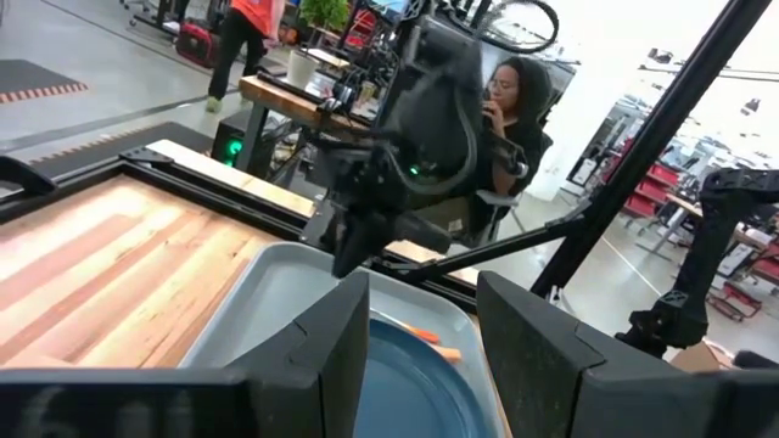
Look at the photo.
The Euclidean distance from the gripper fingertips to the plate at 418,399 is 40.4cm.
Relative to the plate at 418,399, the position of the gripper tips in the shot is higher.
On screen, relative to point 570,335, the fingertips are higher.
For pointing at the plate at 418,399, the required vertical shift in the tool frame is down.
